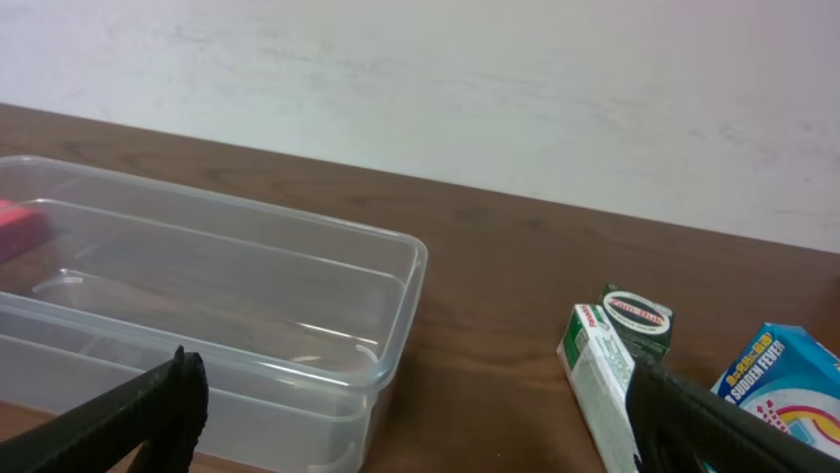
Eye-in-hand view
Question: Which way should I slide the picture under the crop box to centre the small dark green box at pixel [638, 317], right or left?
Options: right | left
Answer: left

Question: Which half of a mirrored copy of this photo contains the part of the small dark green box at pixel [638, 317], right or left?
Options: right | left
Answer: left

